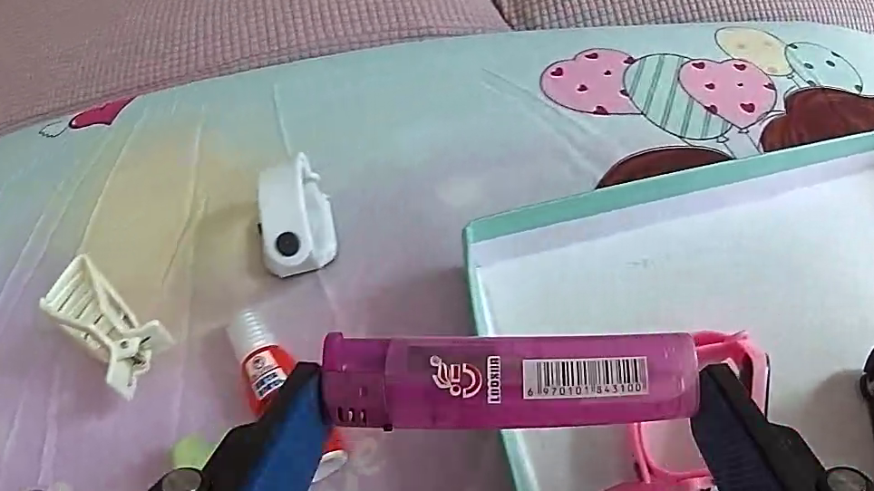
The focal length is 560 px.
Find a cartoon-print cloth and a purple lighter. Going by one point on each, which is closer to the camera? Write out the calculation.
Cartoon-print cloth: at (422, 139), depth ~ 28.4 cm
Purple lighter: at (386, 384), depth ~ 10.7 cm
Compare the depths: 10.7 < 28.4
Answer: purple lighter
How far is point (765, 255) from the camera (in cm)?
23.5
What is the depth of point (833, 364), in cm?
20.3
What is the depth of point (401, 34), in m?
0.381
